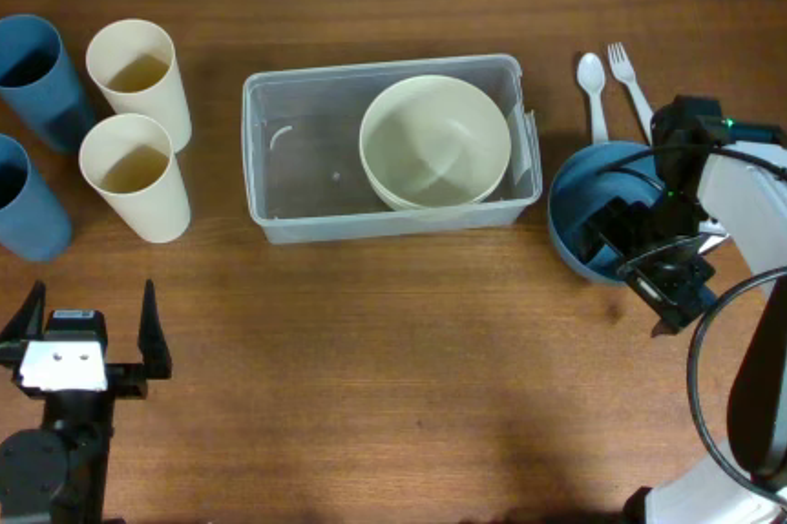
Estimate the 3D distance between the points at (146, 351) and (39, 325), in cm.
11.7
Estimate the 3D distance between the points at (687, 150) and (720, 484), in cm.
25.3
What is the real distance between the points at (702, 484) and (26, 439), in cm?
49.1
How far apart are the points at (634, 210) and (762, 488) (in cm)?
36.8
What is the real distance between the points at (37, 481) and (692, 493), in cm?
47.8
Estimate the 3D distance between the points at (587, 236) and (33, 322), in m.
0.539
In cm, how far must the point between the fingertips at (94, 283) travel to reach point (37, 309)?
5.4
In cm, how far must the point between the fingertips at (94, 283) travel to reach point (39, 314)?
5.5
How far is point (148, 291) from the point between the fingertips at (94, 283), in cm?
5.5
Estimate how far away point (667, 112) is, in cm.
78.1
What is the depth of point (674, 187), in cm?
69.7
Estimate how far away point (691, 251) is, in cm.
75.5
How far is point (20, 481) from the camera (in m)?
0.588
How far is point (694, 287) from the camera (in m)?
0.792
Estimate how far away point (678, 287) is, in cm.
79.0
